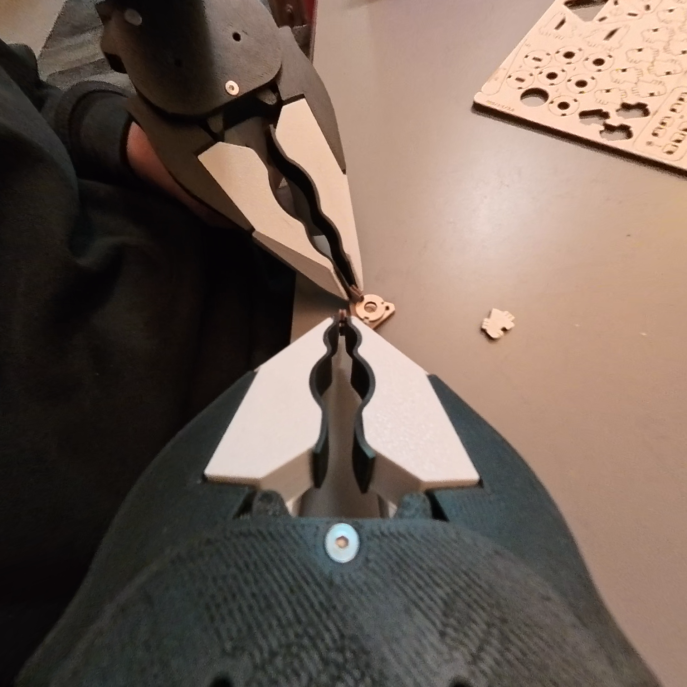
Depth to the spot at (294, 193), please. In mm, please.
185 mm or so.
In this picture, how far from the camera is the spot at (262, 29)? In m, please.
The spot at (262, 29) sits about 0.14 m away.
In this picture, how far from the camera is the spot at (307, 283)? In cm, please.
Looks like 20 cm.
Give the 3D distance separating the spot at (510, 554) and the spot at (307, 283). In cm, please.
Best guess: 17 cm.
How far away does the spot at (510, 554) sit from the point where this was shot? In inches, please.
It's about 2 in away.
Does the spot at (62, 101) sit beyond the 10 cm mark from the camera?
yes
